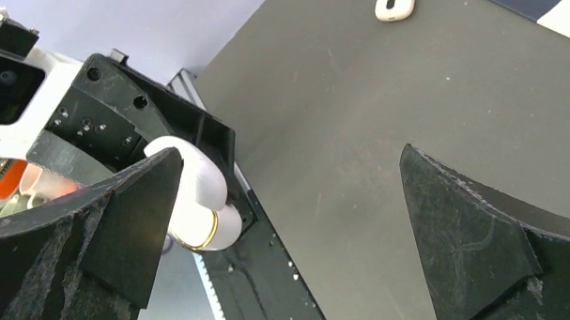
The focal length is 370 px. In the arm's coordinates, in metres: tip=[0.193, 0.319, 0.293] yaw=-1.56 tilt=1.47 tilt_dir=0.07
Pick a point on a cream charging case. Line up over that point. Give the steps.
Cream charging case: at (395, 4)
Going straight down, the gripper lands at: (452, 262)
Offset right in the image ≈ 0.005 m, ignoring height (the point only appears left of the landing spot because of the viewpoint)
Offset up in the image ≈ 0.319 m
Image right, in the arm's axes = (cos(yaw), sin(yaw)) = (cos(-1.56), sin(-1.56)) = (0.011, -1.000)
Image up, in the arm's axes = (-sin(yaw), cos(yaw)) = (1.000, 0.011)
Move = offset right × image right + offset up × image up = 0.005 × (0.011, -1.000) + 0.319 × (1.000, 0.011) = (0.319, -0.001) m
New position = tip + move = (0.193, 0.319) + (0.319, -0.001) = (0.512, 0.318) m
Length of the move = √(0.319² + (-0.001)²) = 0.319 m
Lined up already (within 0.02 m)? 0.319 ≥ 0.02, so no
